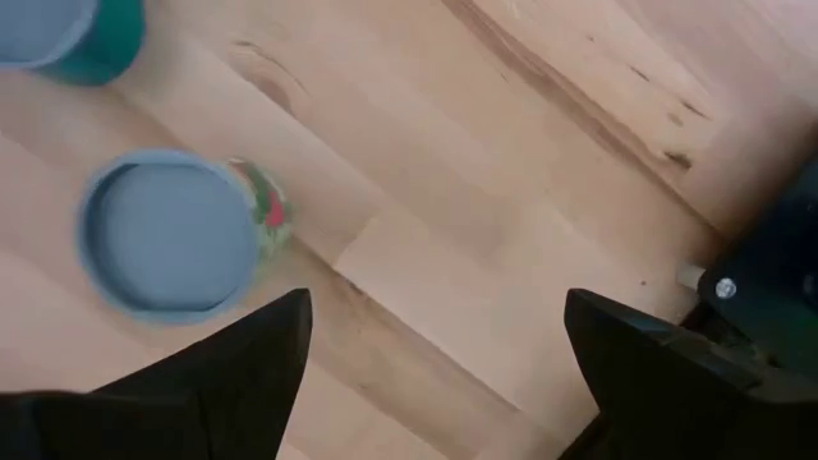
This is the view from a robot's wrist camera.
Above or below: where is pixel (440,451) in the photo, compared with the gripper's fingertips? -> below
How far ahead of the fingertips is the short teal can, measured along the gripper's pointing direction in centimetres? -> 7.7 cm
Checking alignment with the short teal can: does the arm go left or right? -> left
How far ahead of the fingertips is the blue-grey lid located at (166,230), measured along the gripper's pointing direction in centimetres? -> 4.8 cm
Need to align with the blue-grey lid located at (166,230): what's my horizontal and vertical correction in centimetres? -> left 9.9 cm, up 0.3 cm
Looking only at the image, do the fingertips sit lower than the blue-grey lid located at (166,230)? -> yes
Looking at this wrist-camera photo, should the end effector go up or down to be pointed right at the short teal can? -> up
